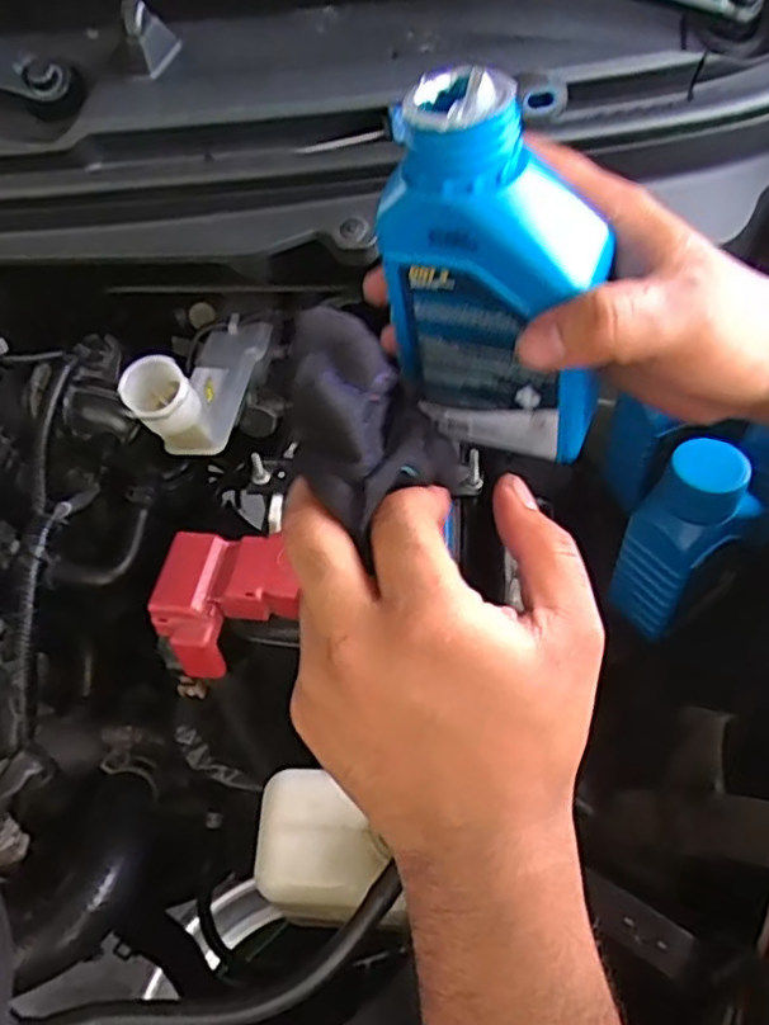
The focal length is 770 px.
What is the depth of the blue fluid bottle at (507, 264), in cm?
27.8
